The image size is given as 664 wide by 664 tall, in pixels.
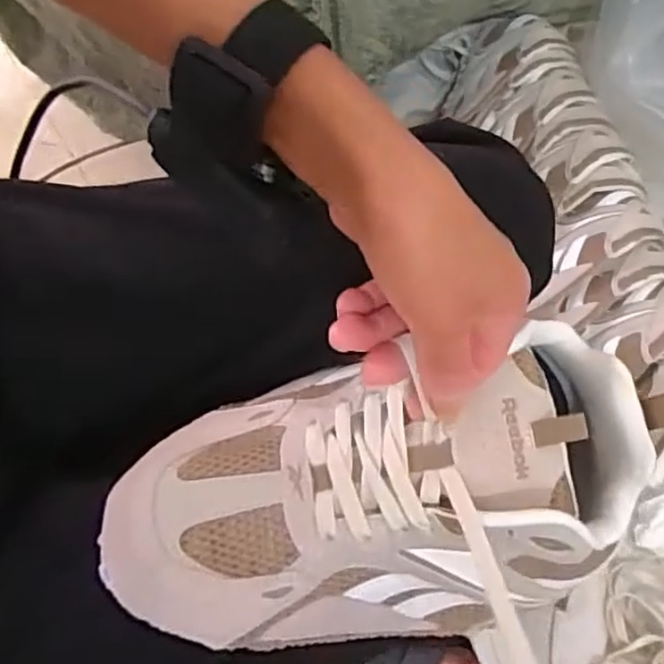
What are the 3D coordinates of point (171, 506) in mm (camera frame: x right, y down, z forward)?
(-62, 69, 307)

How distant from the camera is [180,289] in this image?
357 millimetres

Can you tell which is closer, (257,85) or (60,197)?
(257,85)

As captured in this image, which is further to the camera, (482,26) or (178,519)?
(482,26)

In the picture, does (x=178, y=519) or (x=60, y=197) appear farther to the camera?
(x=60, y=197)

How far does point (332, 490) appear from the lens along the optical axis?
1.003 ft

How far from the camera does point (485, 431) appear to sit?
0.970 ft

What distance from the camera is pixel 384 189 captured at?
0.715 ft

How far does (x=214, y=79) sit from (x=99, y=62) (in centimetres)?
43.5

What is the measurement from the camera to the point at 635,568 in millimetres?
620

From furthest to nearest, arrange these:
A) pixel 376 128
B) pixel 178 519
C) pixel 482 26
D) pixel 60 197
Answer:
pixel 482 26, pixel 60 197, pixel 178 519, pixel 376 128

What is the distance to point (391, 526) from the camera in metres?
0.299

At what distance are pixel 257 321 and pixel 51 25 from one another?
37.8 centimetres

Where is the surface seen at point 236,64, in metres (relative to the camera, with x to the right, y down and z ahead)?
(-0.031, -0.088, 0.217)

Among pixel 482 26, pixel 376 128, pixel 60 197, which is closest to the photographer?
pixel 376 128

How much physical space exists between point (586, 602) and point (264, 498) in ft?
1.410

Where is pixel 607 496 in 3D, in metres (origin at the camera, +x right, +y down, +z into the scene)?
(0.133, 0.079, 0.316)

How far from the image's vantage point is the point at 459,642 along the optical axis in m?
0.605

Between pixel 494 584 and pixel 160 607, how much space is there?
13.8 cm

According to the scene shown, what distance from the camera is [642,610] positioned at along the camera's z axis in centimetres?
62.2

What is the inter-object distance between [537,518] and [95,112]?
593mm

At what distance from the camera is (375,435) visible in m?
0.308

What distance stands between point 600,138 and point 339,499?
0.459 m
